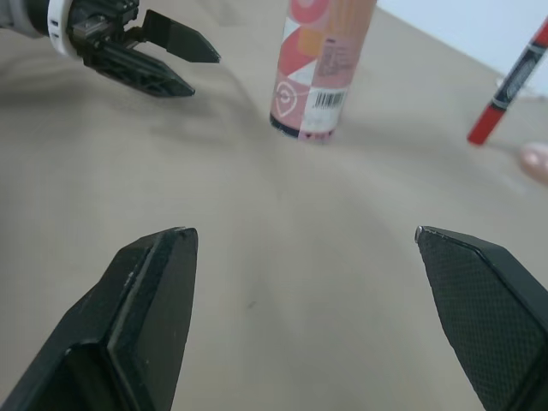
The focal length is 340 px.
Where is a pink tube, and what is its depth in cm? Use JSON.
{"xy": [326, 30], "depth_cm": 24.9}
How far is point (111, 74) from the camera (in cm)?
26.4
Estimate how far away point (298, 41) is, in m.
0.265
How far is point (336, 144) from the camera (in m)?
0.330
